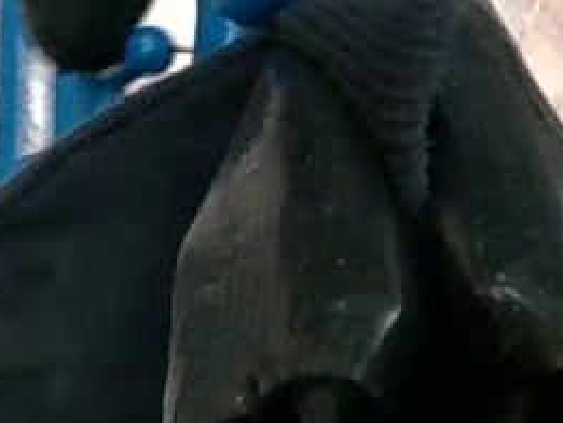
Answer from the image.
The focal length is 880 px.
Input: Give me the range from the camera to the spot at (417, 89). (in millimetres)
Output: Looks like 63 millimetres.
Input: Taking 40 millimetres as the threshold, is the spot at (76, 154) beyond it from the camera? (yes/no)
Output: Yes
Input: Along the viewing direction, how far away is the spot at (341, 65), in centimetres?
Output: The spot at (341, 65) sits about 6.6 centimetres away.
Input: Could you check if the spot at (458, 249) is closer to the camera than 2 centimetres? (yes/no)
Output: No
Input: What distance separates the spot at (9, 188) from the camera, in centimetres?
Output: Around 11.2 centimetres.
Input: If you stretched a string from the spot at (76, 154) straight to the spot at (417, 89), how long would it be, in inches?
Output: roughly 2.0 inches
